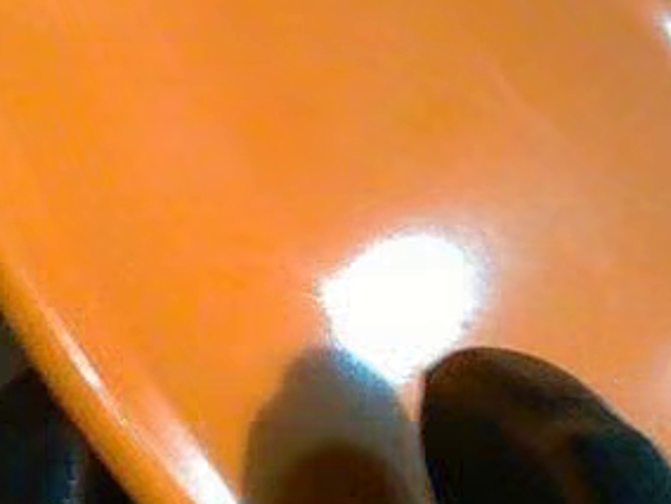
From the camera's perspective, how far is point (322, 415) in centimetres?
10.3

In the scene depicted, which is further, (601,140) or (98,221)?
(601,140)

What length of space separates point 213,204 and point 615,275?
83mm

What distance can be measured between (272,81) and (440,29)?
4.9cm

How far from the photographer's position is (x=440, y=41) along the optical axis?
16.7cm

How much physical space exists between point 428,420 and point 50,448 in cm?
4.1

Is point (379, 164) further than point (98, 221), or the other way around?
point (379, 164)

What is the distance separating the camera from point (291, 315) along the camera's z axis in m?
0.111

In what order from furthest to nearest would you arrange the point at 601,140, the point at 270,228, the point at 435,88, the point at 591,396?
the point at 601,140 > the point at 435,88 > the point at 270,228 > the point at 591,396

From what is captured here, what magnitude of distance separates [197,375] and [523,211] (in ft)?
0.257

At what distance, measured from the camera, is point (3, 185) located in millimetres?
79

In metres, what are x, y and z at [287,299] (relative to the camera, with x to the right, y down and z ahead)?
(-0.006, 0.006, 0.112)

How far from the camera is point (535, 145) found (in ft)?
0.564

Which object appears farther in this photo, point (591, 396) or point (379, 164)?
point (379, 164)

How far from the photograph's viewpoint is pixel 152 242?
10.2cm

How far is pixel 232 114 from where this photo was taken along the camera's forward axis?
0.405 ft

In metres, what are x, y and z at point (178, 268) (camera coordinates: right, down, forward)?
(-0.017, 0.002, 0.103)

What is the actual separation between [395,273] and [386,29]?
0.049 m

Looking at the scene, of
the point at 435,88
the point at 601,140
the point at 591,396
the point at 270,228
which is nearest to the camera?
the point at 591,396

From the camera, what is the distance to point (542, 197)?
163mm

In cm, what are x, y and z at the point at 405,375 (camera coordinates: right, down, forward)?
(0.8, 1.5, 11.7)

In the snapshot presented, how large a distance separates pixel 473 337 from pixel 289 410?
0.039 metres

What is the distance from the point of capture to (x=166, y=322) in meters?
0.096
